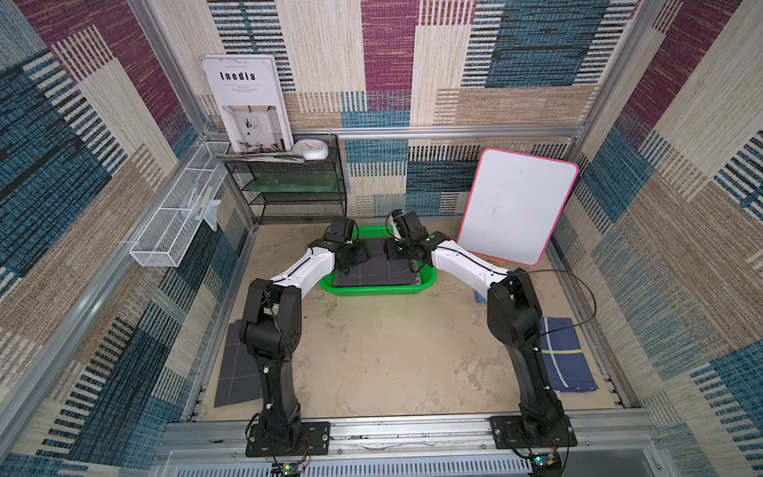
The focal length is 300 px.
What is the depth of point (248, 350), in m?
0.544
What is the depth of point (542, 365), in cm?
62.2
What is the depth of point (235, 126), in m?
0.851
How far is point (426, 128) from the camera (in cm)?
97.4
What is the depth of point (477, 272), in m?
0.616
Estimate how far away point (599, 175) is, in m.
0.926
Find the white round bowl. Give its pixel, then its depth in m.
(311, 149), 0.911 m
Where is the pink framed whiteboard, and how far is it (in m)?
(517, 198), 0.940 m
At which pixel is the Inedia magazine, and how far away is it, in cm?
(258, 122), 84.6 cm
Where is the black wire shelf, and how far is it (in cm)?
(311, 191), 94.8 cm
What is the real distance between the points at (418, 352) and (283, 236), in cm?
67.4
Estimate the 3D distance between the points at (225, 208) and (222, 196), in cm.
4.2
